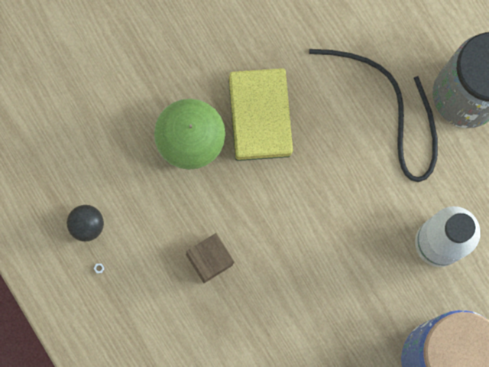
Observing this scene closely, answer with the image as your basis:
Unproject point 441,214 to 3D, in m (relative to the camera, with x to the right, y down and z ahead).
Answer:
(0.205, 0.032, 1.623)

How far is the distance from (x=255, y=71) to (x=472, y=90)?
0.806ft

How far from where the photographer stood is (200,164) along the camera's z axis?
5.457 feet

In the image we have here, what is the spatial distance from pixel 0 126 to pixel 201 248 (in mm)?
261

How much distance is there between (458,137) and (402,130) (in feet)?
0.212

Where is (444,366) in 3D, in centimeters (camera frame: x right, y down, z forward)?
(19.9, 18.2, 155.1)

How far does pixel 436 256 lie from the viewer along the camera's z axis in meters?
1.647

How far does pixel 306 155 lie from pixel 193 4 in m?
0.210

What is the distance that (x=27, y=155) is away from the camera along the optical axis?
1.697 metres

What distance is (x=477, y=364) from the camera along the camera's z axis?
1554 millimetres

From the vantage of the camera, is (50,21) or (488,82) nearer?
(488,82)

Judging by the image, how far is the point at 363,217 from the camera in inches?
67.29

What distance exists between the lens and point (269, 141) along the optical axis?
1.689m

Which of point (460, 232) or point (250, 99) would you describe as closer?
point (460, 232)

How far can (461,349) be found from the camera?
5.102 feet

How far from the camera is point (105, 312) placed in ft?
5.492

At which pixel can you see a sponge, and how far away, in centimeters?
[260,114], 169.4 centimeters

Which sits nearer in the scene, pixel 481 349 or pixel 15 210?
pixel 481 349
